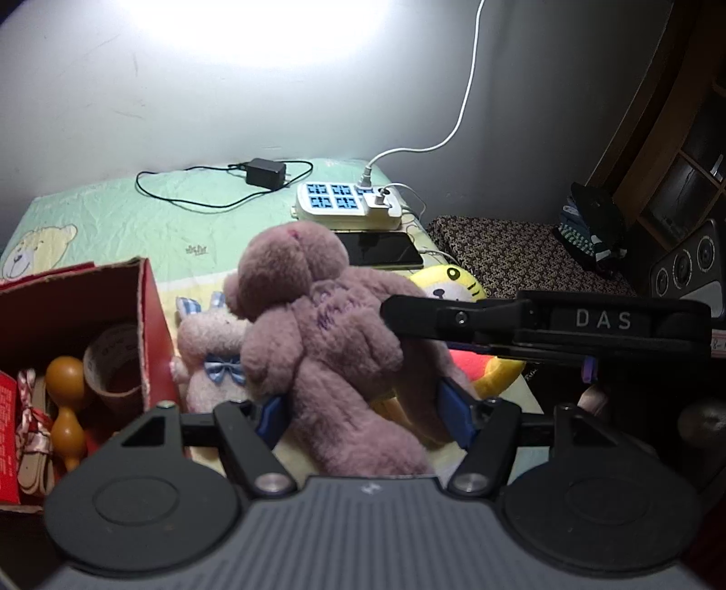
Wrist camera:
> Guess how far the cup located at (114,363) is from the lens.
26.7 cm
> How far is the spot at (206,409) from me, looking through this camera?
25.1 cm
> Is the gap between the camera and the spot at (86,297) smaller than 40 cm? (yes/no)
yes
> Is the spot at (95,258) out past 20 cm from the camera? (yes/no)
yes
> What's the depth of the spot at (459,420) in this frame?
11.2 cm
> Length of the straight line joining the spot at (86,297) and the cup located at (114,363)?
8.8 cm
